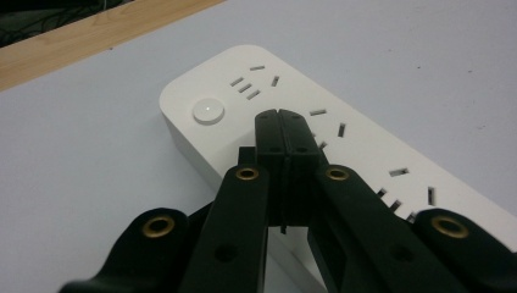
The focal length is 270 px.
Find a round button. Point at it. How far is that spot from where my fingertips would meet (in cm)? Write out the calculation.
Where the fingertips would meet: pixel (270, 135), depth ≈ 10.8 cm
Round button: pixel (207, 111), depth ≈ 12.2 cm
Ahead = object depth - fingertip depth = 12.2 - 10.8 = 1.4 cm
Right of the fingertips ≈ -2.8 cm
Down from the fingertips ≈ -1.1 cm
Straight-line distance = √(ahead² + right² + down²) = √(1.4² + (-2.8)² + (-1.1)²) = 3.3 cm
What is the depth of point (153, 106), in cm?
17.3
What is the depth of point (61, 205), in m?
0.137
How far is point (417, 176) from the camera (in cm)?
10.2
